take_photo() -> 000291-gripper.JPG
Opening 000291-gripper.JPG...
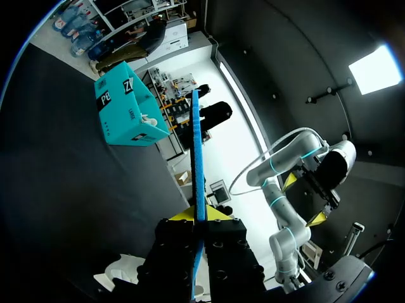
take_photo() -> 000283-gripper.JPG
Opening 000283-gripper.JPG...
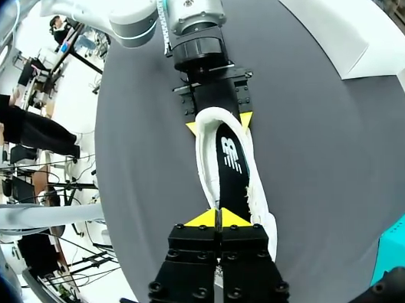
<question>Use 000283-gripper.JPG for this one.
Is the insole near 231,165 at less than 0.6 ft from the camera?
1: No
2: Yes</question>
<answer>1</answer>
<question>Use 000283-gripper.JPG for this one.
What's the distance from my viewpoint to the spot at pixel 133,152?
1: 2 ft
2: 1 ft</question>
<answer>2</answer>
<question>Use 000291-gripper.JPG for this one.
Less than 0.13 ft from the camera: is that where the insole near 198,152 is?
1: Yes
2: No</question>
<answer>2</answer>
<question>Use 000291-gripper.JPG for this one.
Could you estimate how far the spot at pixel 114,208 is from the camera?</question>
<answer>1 ft.</answer>
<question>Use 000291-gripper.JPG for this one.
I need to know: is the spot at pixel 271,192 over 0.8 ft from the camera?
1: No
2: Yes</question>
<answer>2</answer>
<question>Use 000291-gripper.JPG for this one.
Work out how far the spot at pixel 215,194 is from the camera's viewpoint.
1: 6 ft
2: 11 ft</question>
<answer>2</answer>
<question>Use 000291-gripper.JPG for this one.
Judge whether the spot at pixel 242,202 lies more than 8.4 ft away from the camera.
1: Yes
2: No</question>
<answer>1</answer>
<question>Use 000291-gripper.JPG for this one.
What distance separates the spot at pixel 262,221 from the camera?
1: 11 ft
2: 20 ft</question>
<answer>1</answer>
